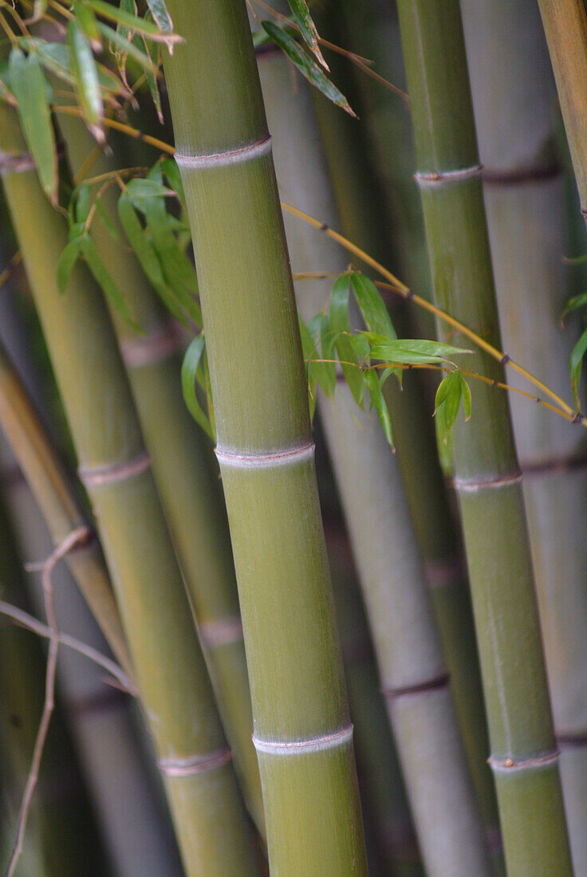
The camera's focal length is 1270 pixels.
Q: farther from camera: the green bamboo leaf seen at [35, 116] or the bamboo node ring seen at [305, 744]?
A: bamboo node ring
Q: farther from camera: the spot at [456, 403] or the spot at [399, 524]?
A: spot at [399, 524]
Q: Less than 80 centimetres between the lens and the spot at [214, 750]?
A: no
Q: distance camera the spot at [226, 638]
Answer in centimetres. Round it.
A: 127
